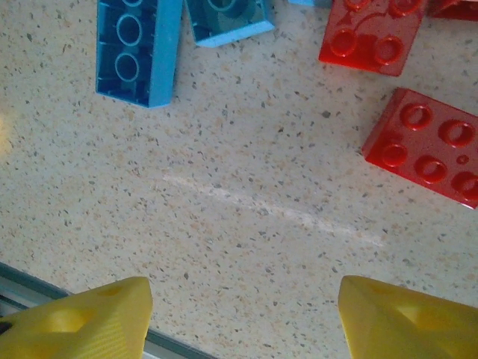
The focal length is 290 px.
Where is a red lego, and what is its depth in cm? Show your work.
Position in the image: (423, 140)
Edges: (417, 182), (451, 107)
Size in the image = √((451 - 417)² + (182 - 107)²) = 82 px
Real size ≈ 3.1 cm
Depth = focal length × real size / size in the image = 290 × 3.1 / 82 = 11.0 cm
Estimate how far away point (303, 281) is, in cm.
17.4
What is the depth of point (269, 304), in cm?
18.7
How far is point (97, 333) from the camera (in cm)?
6.1
